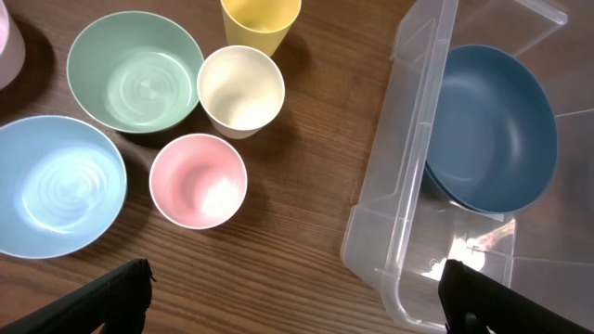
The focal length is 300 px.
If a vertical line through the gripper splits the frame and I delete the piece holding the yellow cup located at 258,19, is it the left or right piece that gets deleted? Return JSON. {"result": "left"}
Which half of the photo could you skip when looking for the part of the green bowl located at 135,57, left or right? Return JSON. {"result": "right"}
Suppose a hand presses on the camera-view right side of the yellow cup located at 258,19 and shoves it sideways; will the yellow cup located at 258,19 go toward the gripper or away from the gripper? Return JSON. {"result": "away from the gripper"}
